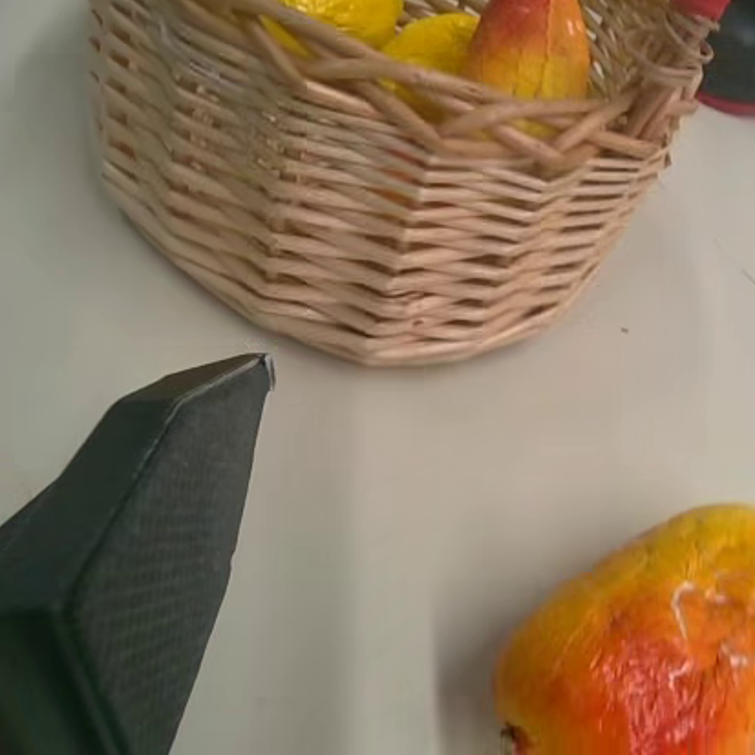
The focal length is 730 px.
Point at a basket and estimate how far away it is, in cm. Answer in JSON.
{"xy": [379, 234], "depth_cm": 19.4}
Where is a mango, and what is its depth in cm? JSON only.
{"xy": [529, 46], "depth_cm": 22.5}
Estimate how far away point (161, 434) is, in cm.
6.8
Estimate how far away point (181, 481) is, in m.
0.071
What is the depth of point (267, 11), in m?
0.161
